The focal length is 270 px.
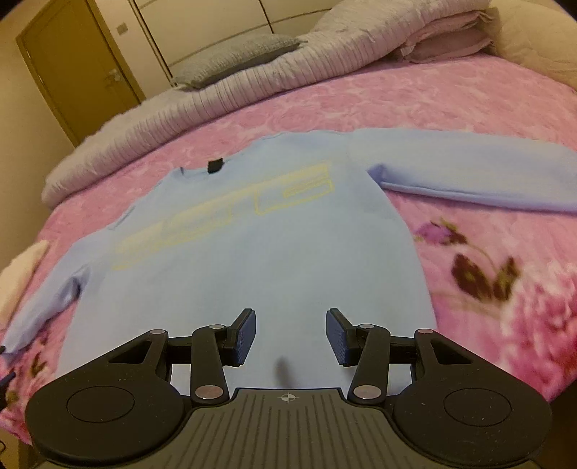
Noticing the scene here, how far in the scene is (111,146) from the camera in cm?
71.2

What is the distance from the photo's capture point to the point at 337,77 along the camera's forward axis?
660 millimetres

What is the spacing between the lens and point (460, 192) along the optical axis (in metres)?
0.24

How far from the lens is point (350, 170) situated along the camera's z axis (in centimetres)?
31.0

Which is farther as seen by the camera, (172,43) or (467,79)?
(172,43)

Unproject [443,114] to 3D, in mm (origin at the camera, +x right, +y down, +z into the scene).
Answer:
(286, -250, 388)

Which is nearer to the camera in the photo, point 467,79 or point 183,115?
point 467,79

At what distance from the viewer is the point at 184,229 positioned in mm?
370

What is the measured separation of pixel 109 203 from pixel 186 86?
0.51 meters

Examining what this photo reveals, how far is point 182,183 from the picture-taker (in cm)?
49.1

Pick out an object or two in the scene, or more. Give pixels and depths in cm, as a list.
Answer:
- light blue sweatshirt (251,253): 28.5 cm

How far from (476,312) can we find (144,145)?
0.91 m

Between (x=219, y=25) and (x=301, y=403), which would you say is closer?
(x=301, y=403)

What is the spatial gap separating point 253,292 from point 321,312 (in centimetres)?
7.2

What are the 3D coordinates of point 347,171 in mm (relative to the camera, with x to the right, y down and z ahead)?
(72, -96, 312)

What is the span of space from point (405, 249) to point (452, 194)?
0.317 ft

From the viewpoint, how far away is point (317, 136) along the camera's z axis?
426 millimetres

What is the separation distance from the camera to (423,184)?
0.26 m
